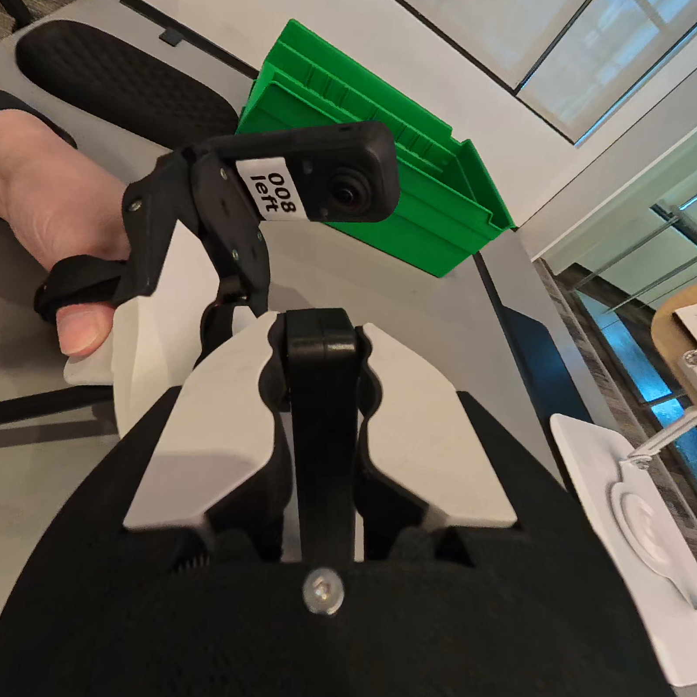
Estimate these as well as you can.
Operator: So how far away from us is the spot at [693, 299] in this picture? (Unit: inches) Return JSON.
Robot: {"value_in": 13.2}
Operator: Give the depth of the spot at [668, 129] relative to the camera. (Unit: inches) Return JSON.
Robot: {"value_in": 99.9}
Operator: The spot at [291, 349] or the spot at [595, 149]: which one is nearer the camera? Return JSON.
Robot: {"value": "spot at [291, 349]"}
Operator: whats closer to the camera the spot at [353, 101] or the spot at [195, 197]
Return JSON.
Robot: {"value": "spot at [195, 197]"}
